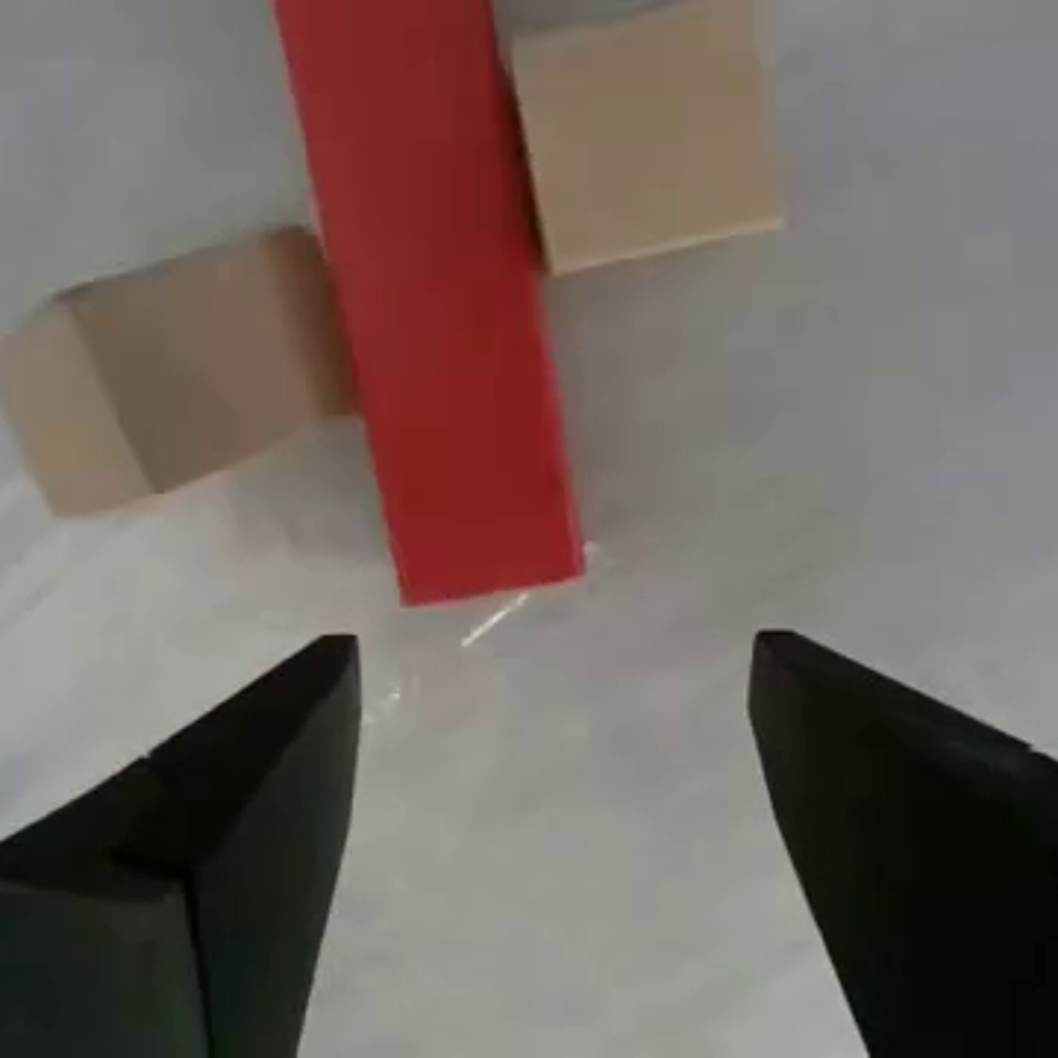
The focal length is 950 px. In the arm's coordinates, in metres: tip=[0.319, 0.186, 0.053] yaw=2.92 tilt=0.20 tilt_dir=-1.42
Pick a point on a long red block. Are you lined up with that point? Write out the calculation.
Long red block: pixel (398, 77)
Spot straight below the gripper: (575, 588)
Error right in the image ≈ -0.026 m
Error up in the image ≈ 0.074 m
Image right, in the arm's axes = (cos(yaw), sin(yaw)) = (cos(2.92), sin(2.92)) = (-0.976, 0.220)
Image up, in the arm's axes = (-sin(yaw), cos(yaw)) = (-0.220, -0.976)
Move = error right * image right + error up * image up = -0.026 * (-0.976, 0.220) + 0.074 * (-0.220, -0.976) = (0.009, -0.078) m
Target = tip + move = (0.319, 0.186) + (0.009, -0.078) = (0.328, 0.108) m
Distance to move = sqrt(0.009^2 + (-0.078)^2) = 0.079 m
Lined up (within 0.02 m)? 0.079 >= 0.02, so no
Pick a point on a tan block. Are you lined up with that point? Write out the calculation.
Tan block: pixel (642, 89)
Spot straight below the gripper: (575, 588)
Error right in the image ≈ 0.008 m
Error up in the image ≈ 0.070 m
Image right, in the arm's axes = (cos(yaw), sin(yaw)) = (cos(2.92), sin(2.92)) = (-0.976, 0.220)
Image up, in the arm's axes = (-sin(yaw), cos(yaw)) = (-0.220, -0.976)
Move = error right * image right + error up * image up = 0.008 * (-0.976, 0.220) + 0.070 * (-0.220, -0.976) = (-0.023, -0.067) m
Target = tip + move = (0.319, 0.186) + (-0.023, -0.067) = (0.296, 0.119) m
Distance to move = sqrt((-0.023)^2 + (-0.067)^2) = 0.071 m
Lined up (within 0.02 m)? 0.071 >= 0.02, so no
